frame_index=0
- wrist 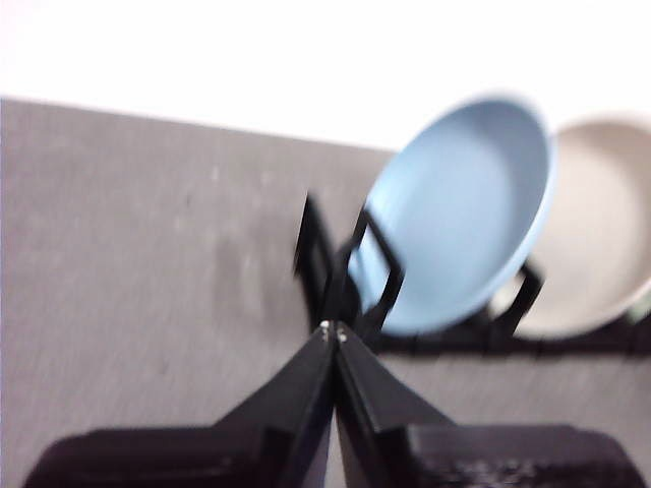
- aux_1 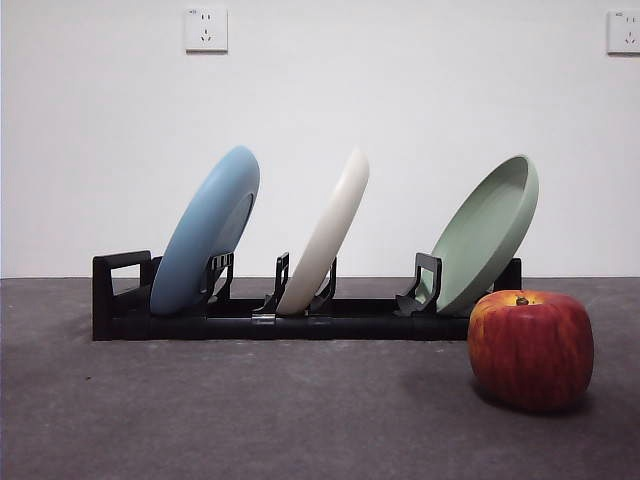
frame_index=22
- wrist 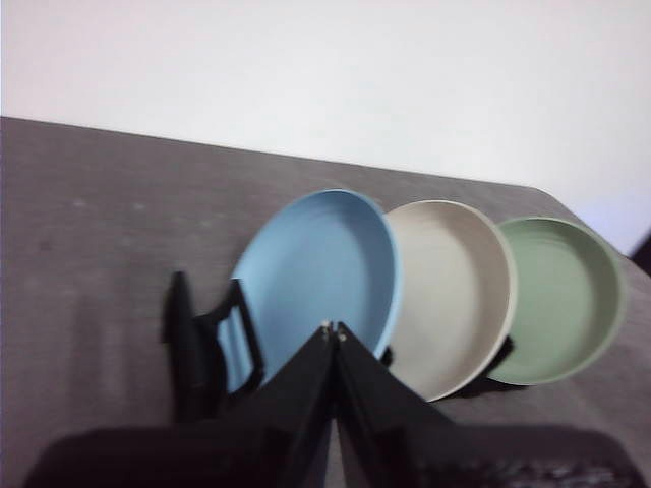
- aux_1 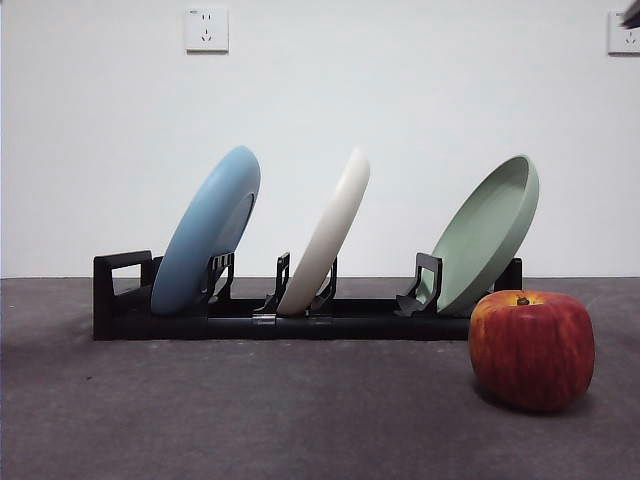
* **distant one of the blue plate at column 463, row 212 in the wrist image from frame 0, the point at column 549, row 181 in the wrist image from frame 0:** blue plate at column 463, row 212 in the wrist image from frame 0
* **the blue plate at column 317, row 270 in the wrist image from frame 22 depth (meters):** 0.425
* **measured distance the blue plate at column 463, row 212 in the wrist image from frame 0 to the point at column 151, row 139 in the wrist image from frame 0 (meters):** 0.467
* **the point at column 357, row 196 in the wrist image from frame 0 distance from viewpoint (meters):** 0.631
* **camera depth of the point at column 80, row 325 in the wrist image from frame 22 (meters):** 0.418
